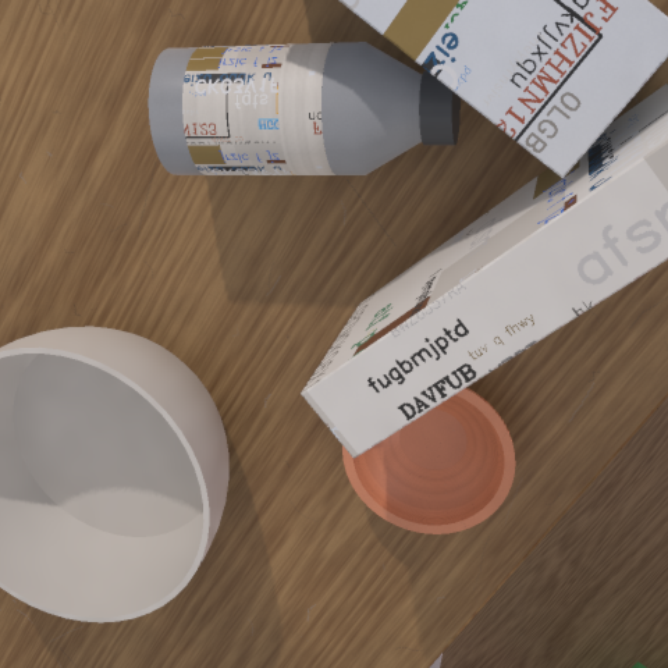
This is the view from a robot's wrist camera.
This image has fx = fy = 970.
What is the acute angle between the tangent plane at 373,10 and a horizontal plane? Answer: 0 degrees
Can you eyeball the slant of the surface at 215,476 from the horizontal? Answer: 86 degrees
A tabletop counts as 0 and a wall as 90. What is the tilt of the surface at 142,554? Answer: 71 degrees
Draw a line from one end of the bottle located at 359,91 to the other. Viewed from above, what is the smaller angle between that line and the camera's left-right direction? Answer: 3 degrees
